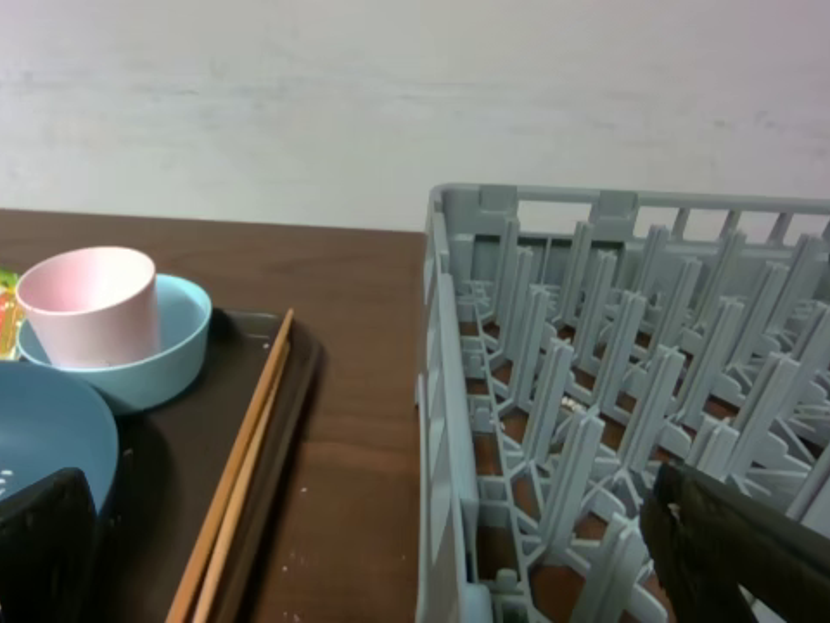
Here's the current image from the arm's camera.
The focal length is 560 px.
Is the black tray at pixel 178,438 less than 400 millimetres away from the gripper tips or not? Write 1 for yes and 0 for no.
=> 1
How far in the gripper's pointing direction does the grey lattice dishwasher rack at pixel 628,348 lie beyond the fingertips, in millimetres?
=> 219 millimetres
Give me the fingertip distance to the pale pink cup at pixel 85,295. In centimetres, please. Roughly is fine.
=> 31 centimetres
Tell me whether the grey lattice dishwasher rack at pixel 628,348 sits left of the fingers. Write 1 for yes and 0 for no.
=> 0
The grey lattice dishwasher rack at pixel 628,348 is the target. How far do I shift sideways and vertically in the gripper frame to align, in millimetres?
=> right 156 millimetres, down 87 millimetres
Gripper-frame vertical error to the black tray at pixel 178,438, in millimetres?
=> down 141 millimetres
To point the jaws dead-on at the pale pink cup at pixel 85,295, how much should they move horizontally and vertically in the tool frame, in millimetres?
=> left 172 millimetres, down 65 millimetres
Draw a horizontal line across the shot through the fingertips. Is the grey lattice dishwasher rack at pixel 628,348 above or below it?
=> above
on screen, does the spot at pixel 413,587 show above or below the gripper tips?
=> below
